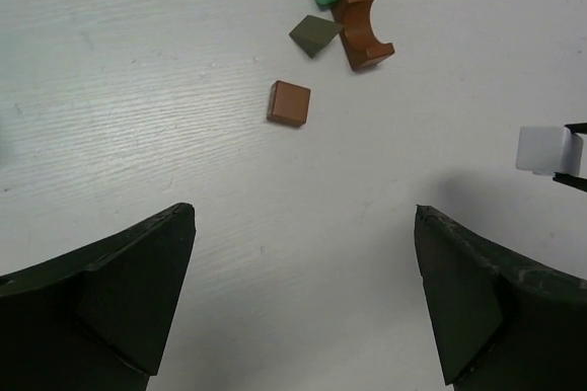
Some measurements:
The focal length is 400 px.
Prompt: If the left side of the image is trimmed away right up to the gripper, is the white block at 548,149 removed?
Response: No

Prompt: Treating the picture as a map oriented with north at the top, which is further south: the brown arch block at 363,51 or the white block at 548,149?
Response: The white block

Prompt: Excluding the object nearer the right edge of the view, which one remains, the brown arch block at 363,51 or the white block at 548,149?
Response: The brown arch block

